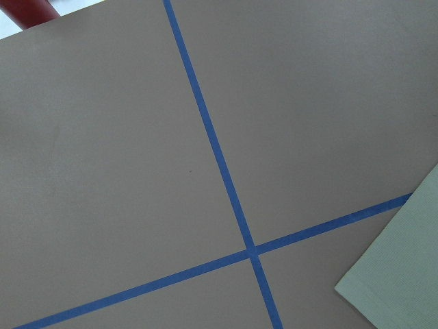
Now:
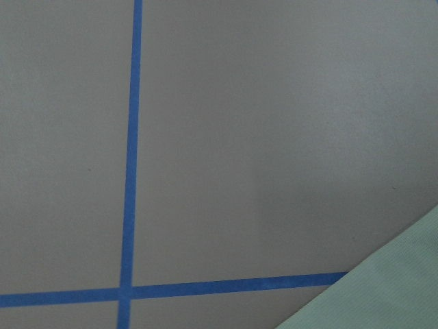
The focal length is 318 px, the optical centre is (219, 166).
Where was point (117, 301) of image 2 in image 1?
[248, 259]
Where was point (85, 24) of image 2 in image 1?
[137, 51]
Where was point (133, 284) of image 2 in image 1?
[255, 244]
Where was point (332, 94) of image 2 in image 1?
[363, 49]
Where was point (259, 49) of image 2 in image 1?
[288, 27]
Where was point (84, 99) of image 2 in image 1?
[163, 117]
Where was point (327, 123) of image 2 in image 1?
[365, 76]
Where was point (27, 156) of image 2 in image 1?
[141, 175]
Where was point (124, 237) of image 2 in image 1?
[236, 213]
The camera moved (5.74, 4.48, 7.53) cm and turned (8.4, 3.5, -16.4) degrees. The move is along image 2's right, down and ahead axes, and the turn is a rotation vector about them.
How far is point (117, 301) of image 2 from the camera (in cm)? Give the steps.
Same point in image 1: (248, 259)
Lens distortion: small
Corrected for the turn = (248, 259) rotated by (-8.4, -3.5, 16.4) degrees = (194, 313)
Parallax in x = 194 - 117 = 77 px
Pixels from centre = 194 - 219 = -25 px
Depth = (focal length · move right - pixels from centre · move ahead) / parallax = (318 · 5.74 - (-25) · 7.53) / 77 = (1825.32 - (-188.25)) / 77 = 2013.57 / 77 = 26.2 cm
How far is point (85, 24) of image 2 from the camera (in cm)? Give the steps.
Same point in image 1: (137, 51)
Lens distortion: small
Corrected for the turn = (137, 51) rotated by (-8.4, -3.5, 16.4) degrees = (149, 79)
Parallax in x = 149 - 85 = 64 px
Pixels from centre = 149 - 219 = -70 px
Depth = (focal length · move right - pixels from centre · move ahead) / parallax = (318 · 5.74 - (-70) · 7.53) / 64 = (1825.32 - (-527.1)) / 64 = 2352.42 / 64 = 36.8 cm
